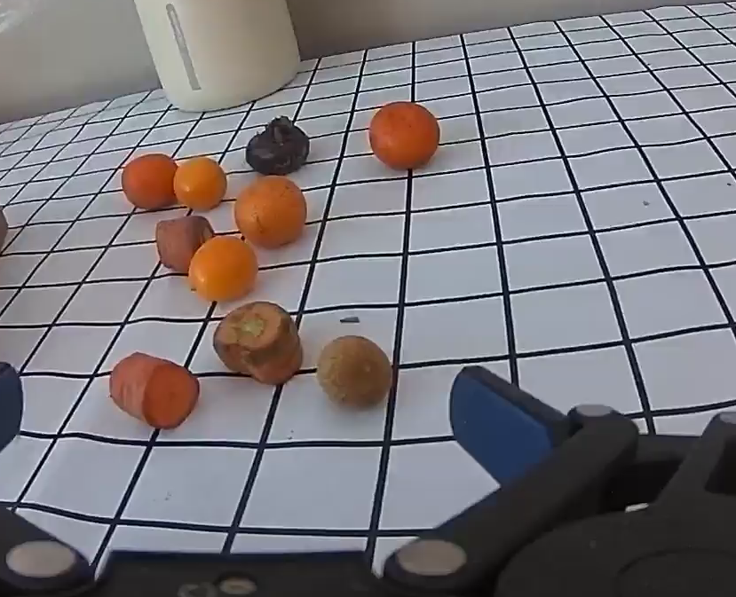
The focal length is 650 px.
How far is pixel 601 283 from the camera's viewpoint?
0.286 metres

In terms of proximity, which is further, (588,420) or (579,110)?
(579,110)

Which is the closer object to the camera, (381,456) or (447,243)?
(381,456)

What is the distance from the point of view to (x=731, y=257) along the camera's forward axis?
0.278 metres

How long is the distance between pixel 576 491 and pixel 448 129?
0.393m

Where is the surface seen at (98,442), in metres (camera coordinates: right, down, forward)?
(-0.111, 0.063, 0.260)

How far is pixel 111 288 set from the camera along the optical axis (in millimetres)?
359

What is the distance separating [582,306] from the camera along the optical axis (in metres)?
0.278

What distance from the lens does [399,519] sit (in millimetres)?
211

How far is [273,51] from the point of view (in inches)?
21.90

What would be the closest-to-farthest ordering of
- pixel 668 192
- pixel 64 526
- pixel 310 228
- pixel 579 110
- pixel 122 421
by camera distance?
1. pixel 64 526
2. pixel 122 421
3. pixel 668 192
4. pixel 310 228
5. pixel 579 110

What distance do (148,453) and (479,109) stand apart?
33.3 centimetres

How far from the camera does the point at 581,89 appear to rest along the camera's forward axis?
455mm

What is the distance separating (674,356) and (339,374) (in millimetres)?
131

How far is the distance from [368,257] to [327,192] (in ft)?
0.266

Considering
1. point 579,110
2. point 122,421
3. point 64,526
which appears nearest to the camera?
point 64,526

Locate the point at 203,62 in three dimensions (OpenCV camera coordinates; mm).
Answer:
(-138, -203, 534)

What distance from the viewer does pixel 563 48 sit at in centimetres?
52.7

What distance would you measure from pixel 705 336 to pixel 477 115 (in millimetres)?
262

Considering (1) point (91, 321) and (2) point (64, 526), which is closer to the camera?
(2) point (64, 526)

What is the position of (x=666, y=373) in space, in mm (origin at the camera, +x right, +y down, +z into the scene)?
(115, 31, 236)

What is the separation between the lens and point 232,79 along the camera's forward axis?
547mm

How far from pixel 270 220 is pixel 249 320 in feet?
0.282
